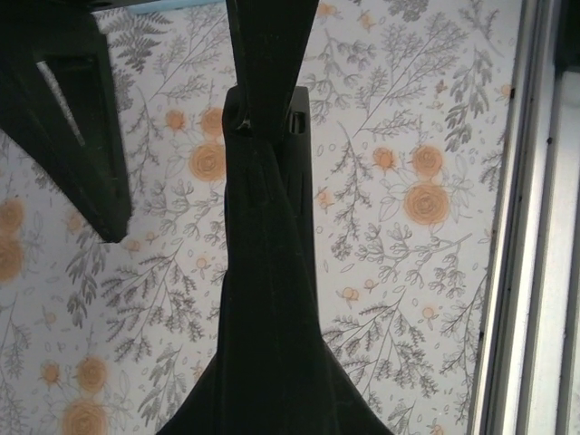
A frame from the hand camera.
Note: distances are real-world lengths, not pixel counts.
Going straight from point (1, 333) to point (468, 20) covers 21 inches.
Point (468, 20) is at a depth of 16 inches.
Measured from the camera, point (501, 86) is 15 inches away.
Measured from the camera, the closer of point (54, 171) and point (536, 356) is point (54, 171).
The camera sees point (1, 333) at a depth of 13 inches.
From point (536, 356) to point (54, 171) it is 15 inches.
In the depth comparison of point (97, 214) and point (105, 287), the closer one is point (97, 214).
